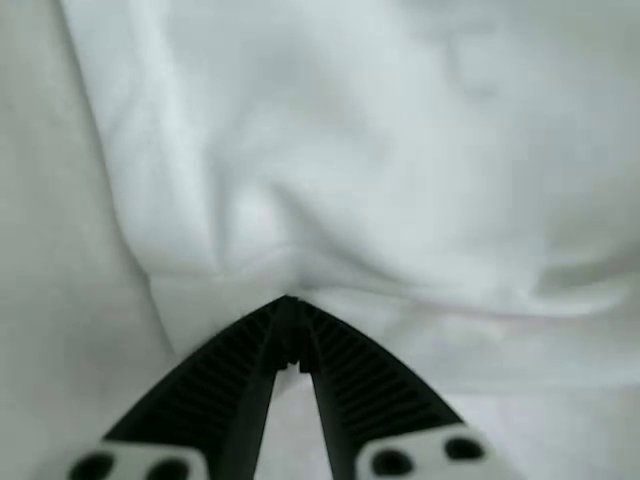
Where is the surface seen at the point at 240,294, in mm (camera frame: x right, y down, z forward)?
(-22, 19, 142)

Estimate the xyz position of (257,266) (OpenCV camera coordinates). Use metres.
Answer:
(-0.016, 0.010, 0.140)

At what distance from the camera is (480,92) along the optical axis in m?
0.105

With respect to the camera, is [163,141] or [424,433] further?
[163,141]

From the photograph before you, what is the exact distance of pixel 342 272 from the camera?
139mm

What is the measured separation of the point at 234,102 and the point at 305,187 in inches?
1.18

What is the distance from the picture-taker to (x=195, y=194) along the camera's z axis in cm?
13.3

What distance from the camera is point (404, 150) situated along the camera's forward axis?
110mm

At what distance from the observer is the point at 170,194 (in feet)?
0.436

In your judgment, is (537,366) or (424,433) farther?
(537,366)

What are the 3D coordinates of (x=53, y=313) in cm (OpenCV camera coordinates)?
(-7.0, 2.2, 12.5)

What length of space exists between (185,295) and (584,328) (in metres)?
0.119

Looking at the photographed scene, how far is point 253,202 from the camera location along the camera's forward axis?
13.4cm

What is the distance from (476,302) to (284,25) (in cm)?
9.2

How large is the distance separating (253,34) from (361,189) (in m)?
0.046

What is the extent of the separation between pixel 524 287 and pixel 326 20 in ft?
0.299

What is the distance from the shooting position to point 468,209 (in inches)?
4.64

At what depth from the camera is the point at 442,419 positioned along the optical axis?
0.098 m

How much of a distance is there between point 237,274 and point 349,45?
0.242ft

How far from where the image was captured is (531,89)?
0.103 m

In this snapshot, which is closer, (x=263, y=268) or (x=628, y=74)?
(x=628, y=74)
